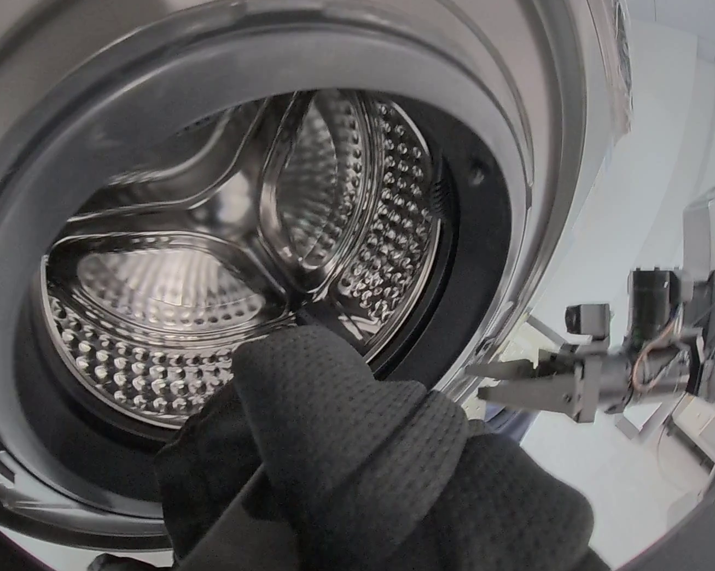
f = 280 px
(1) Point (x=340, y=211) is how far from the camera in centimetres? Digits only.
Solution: 42.3
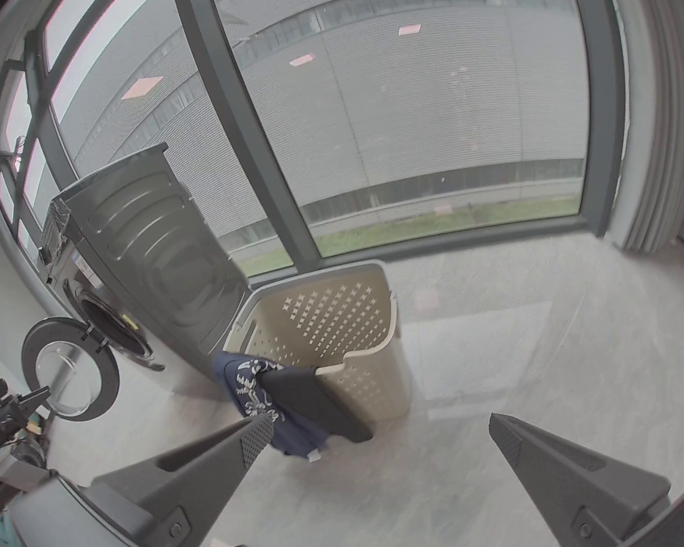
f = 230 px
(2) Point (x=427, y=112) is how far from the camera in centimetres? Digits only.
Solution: 78.5
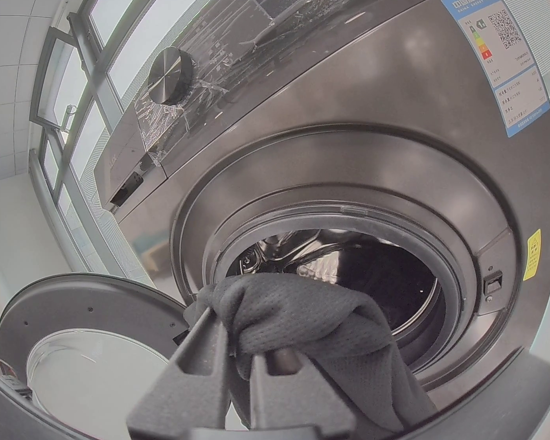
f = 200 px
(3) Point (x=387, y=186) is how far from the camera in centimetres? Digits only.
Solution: 15.9
